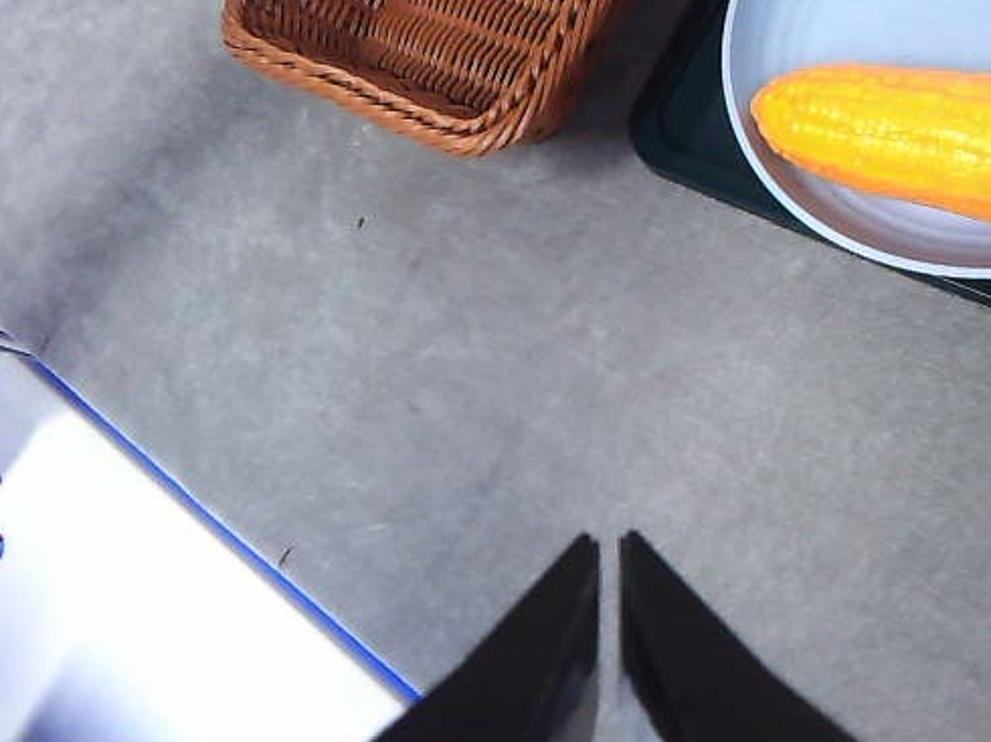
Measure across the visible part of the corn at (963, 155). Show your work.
True span ≈ 4.3 cm
Edge pixels: (956, 211), (974, 73)
Span in the image = √((974 - 956)² + (211 - 73)²) = 139 px
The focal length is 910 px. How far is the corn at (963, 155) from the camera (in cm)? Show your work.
Depth = focal length × true span / span in the image = 910 × 4.3 / 139 = 28.2 cm
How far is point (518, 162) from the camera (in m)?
0.41
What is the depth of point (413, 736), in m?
0.07
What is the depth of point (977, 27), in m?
0.33
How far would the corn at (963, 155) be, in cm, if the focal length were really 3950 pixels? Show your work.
Depth = focal length × true span / span in the image = 3950 × 4.3 / 139 = 122.2 cm
